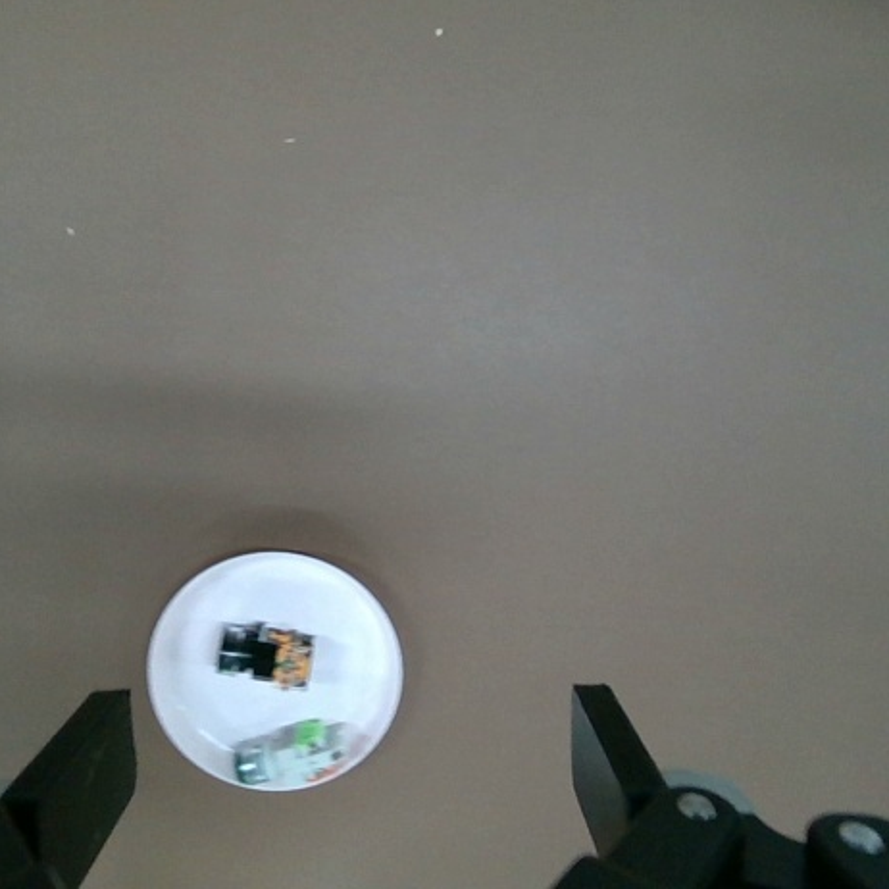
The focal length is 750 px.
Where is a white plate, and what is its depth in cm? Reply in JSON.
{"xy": [210, 711], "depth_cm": 56.4}
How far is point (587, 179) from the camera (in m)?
0.530
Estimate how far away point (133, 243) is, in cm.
52.5
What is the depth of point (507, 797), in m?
0.581
